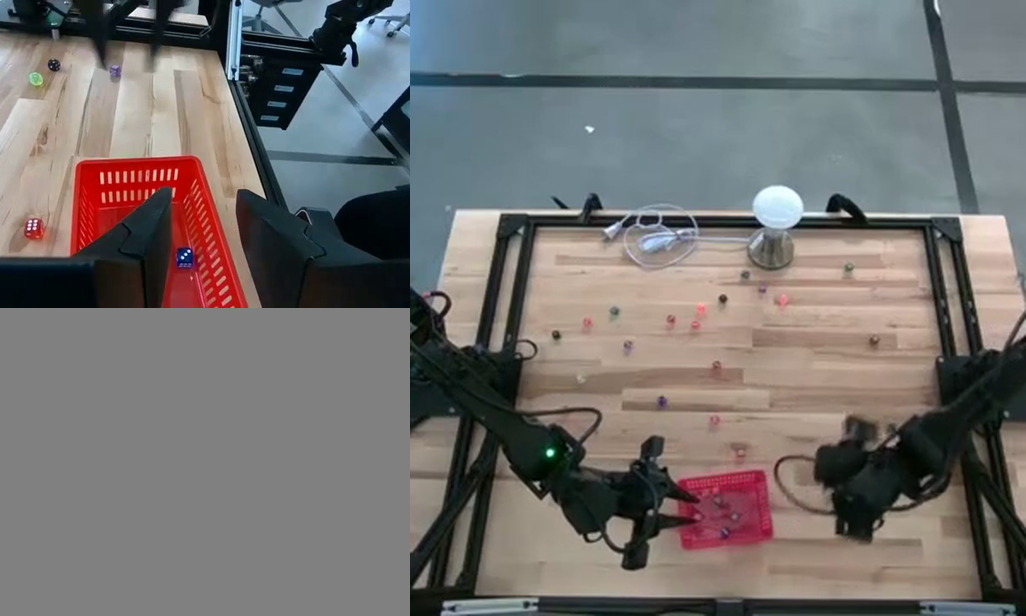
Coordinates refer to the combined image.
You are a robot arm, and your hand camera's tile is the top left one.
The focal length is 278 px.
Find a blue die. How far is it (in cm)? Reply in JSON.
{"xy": [185, 258], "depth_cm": 24.3}
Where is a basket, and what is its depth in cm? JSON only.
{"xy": [143, 183], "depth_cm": 27.4}
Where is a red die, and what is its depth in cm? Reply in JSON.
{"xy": [34, 229], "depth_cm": 24.4}
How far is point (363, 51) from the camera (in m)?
3.08
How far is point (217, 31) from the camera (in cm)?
53.7
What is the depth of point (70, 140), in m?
0.34
